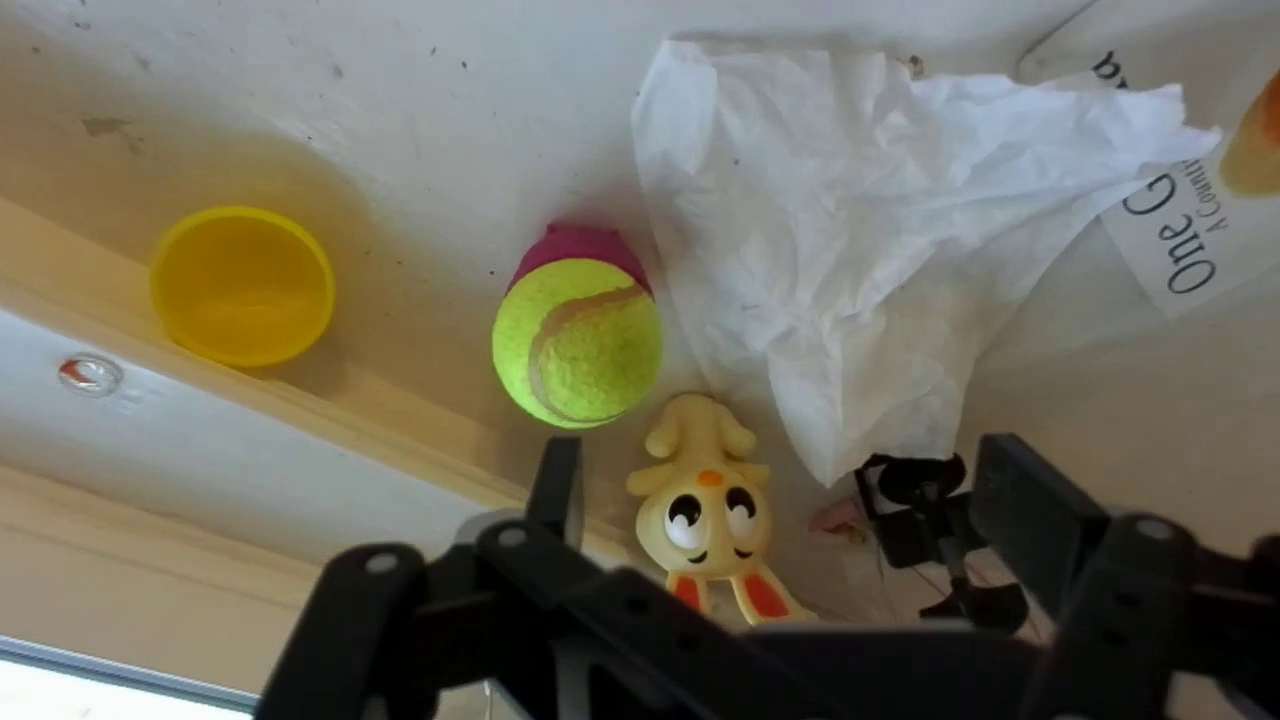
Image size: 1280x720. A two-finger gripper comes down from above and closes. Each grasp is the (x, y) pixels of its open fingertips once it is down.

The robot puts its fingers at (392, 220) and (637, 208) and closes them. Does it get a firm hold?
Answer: No

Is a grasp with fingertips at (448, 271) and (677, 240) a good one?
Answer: No

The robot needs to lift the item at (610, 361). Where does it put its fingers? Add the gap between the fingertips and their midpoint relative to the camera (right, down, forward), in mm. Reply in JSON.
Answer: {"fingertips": [[471, 338], [684, 328]], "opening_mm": 79, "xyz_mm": [-24, -12, 272]}

